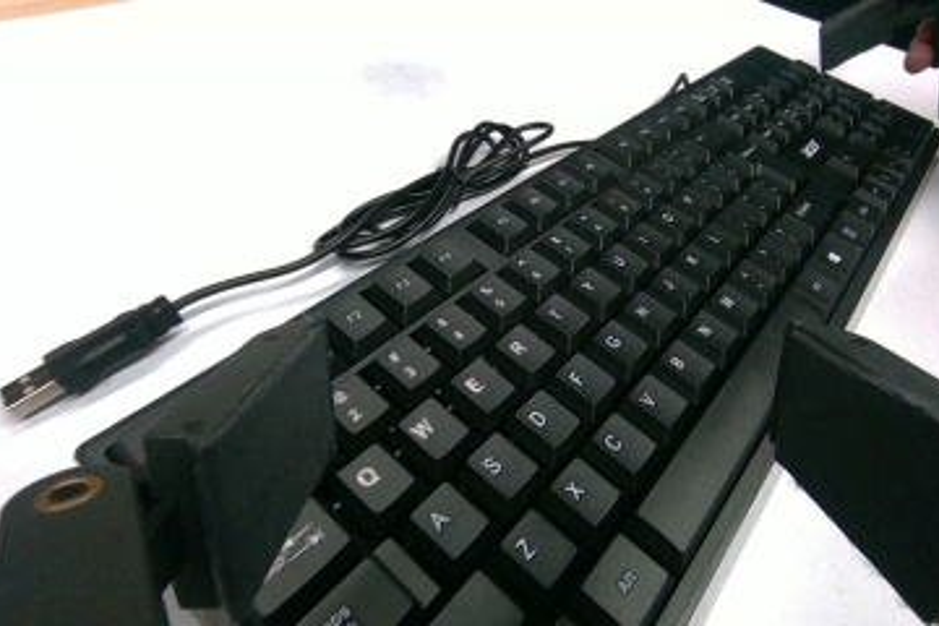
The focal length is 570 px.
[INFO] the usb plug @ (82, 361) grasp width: 0.012m.
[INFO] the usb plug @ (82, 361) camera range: 0.153m.
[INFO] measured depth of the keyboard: 0.174m.
